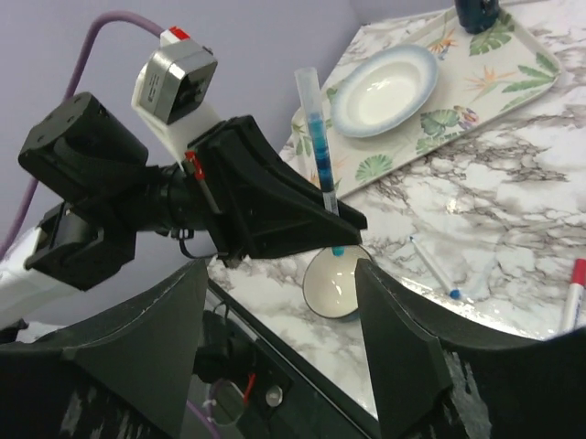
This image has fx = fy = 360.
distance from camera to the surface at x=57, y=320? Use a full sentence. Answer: The surface at x=57, y=320 has a depth from the camera of 666 mm.
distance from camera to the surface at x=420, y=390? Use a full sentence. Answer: The surface at x=420, y=390 has a depth from the camera of 73 mm.
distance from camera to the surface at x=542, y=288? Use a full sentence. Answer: The surface at x=542, y=288 has a depth from the camera of 407 mm.
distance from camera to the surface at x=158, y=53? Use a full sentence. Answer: The surface at x=158, y=53 has a depth from the camera of 203 mm.
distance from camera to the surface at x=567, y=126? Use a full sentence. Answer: The surface at x=567, y=126 has a depth from the camera of 476 mm.
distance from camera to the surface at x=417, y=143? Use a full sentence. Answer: The surface at x=417, y=143 has a depth from the camera of 601 mm.
